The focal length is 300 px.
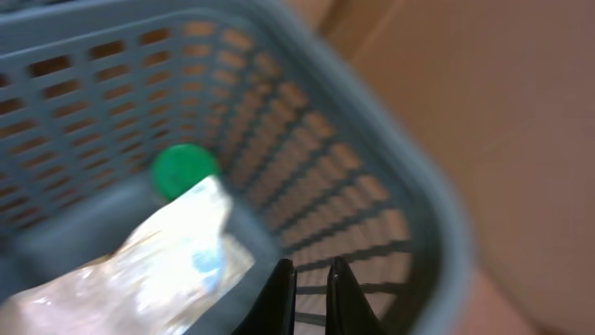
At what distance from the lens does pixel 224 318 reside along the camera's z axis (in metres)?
0.358

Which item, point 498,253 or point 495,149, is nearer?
point 495,149

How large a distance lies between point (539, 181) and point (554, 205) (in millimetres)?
42

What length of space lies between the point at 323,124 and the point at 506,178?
1.267 ft

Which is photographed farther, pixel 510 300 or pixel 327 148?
pixel 510 300

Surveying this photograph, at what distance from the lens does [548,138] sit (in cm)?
41.5

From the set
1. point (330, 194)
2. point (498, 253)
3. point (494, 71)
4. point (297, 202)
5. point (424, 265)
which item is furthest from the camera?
point (498, 253)

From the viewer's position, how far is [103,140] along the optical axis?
0.285m

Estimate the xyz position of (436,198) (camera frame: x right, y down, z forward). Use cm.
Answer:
(9.7, 2.1, 21.1)

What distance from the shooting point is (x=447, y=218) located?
206 millimetres

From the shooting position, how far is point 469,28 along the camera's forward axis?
41.7 cm

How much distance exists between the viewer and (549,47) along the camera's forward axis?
0.369 metres

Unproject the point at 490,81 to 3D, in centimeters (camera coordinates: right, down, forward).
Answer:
(27.7, -12.6, 43.2)

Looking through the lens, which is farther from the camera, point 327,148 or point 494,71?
point 494,71

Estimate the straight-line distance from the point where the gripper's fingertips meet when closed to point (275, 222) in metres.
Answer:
0.301

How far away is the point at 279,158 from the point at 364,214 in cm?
10.8

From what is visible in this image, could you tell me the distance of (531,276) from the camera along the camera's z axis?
0.529m

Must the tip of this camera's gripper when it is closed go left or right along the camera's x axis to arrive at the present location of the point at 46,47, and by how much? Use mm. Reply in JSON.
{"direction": "left", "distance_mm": 155}

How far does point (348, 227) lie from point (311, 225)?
0.055 metres

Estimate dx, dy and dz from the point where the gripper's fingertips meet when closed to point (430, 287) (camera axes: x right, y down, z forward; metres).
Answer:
(0.086, 0.043, 0.098)

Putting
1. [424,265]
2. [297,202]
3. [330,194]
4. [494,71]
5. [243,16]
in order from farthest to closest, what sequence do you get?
1. [494,71]
2. [297,202]
3. [330,194]
4. [243,16]
5. [424,265]

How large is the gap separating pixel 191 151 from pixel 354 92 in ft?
0.657

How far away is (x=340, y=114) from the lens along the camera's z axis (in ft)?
0.798

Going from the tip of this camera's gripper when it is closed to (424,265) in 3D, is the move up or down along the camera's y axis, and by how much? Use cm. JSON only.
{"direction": "down", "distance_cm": 3.5}

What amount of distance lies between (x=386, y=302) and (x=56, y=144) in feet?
0.964

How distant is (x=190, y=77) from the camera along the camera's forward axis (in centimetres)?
29.5

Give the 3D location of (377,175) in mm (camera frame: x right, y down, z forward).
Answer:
(64, 6, 244)
